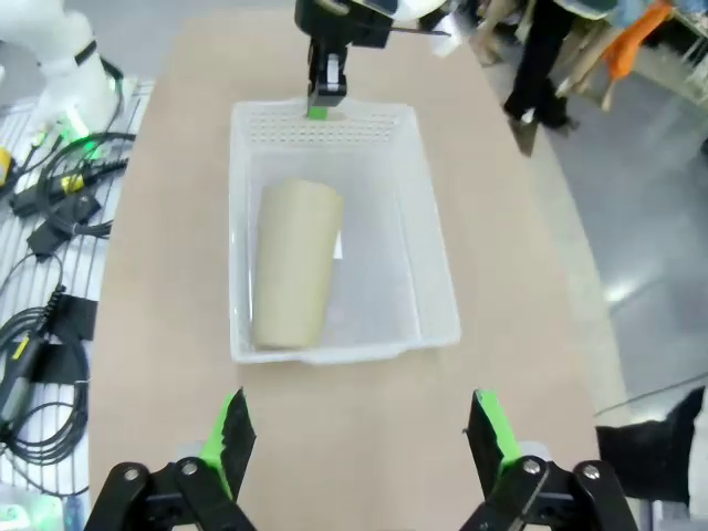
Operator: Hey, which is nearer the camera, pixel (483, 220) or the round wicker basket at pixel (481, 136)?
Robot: not in frame
Operator: Camera distance of pixel (377, 332)?
Robot: 43.5 centimetres
Operator: What's the camera's distance to pixel (222, 170)?
Robot: 48.4 centimetres
